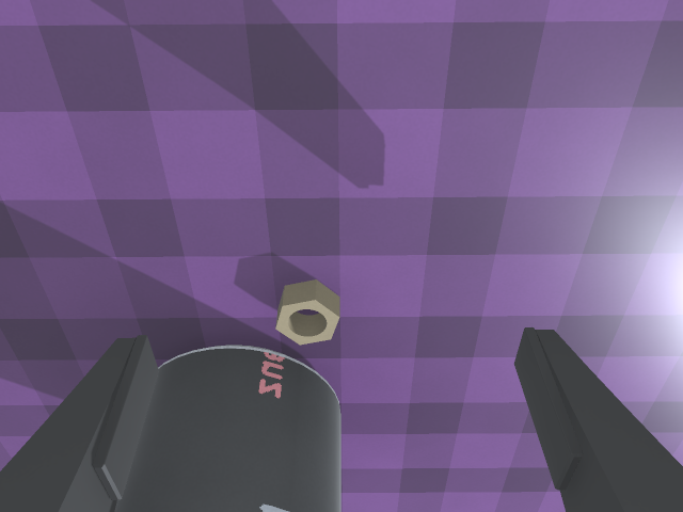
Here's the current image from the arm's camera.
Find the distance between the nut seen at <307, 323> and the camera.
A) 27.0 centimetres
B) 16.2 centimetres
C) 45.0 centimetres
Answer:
B
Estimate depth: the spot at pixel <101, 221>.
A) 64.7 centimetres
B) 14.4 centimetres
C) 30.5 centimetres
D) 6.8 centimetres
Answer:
B
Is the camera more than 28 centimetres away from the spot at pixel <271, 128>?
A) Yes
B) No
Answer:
B
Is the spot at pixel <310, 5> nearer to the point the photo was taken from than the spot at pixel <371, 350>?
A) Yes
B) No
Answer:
A
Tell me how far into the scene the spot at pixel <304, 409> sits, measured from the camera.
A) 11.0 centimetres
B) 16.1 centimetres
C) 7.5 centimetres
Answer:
B
